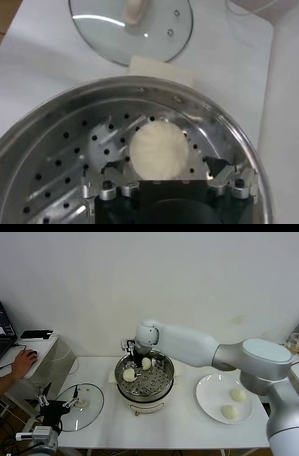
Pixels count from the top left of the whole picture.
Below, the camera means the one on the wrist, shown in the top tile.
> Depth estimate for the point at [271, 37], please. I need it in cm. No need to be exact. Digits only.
56
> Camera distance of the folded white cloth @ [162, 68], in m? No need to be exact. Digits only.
0.24
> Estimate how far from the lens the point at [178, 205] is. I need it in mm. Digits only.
133
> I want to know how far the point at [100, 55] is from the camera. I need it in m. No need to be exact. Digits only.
0.44
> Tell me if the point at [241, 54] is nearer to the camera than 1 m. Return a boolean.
True
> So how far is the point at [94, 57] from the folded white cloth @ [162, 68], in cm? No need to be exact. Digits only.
25
